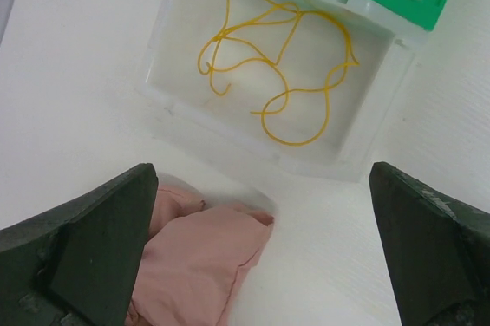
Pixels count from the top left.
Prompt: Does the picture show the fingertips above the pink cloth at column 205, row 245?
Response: Yes.

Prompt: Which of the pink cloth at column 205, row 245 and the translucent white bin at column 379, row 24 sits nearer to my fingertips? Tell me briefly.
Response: Pretty sure it's the translucent white bin.

